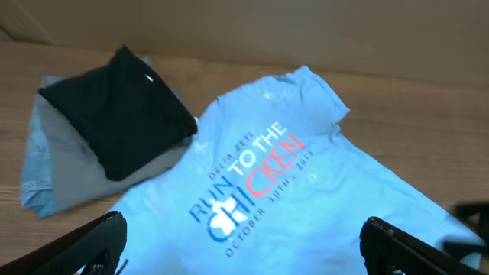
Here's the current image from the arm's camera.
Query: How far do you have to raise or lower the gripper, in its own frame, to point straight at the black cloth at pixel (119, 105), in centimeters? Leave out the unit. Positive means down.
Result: 7.5
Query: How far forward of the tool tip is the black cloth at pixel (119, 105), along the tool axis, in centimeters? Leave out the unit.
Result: 36.4
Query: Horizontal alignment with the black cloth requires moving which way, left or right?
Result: left
